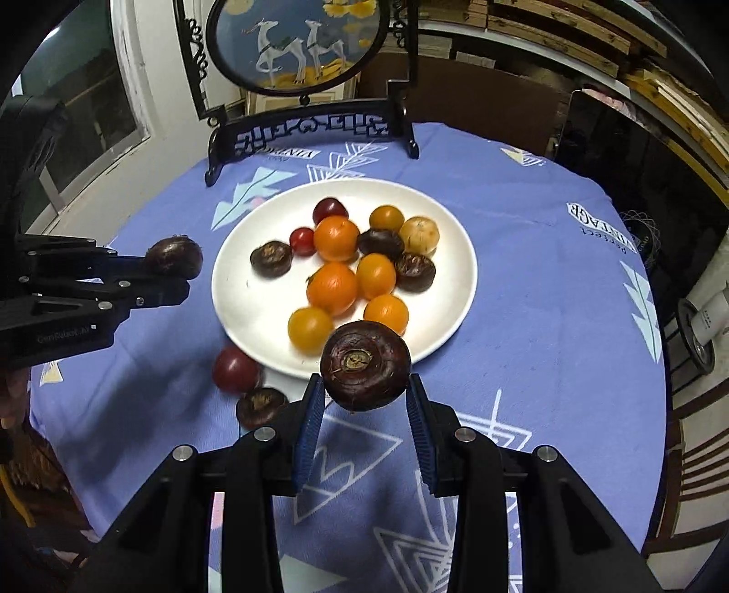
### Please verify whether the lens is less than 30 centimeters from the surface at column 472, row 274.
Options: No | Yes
Yes

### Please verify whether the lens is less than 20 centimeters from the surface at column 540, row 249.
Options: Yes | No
No

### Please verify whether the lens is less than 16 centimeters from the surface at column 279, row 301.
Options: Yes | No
No

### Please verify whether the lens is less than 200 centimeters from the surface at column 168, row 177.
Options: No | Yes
Yes

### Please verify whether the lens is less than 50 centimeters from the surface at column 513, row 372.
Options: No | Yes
Yes

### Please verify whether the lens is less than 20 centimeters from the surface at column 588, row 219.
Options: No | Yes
No

